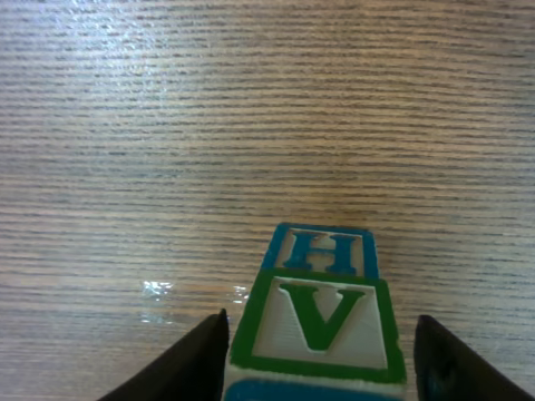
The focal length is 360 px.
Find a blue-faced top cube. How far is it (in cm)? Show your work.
Pixel: (315, 248)
Endpoints: (269, 245), (376, 254)
Size in pixels = √((376 - 269)² + (254 - 245)²) = 107 px
Real size ≈ 2.8 cm
Depth = focal length · real size / size in pixels = 360 · 2.8 / 107 = 9.4 cm
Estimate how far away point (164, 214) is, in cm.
11.4
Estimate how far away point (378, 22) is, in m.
0.092
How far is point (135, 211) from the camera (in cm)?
11.4
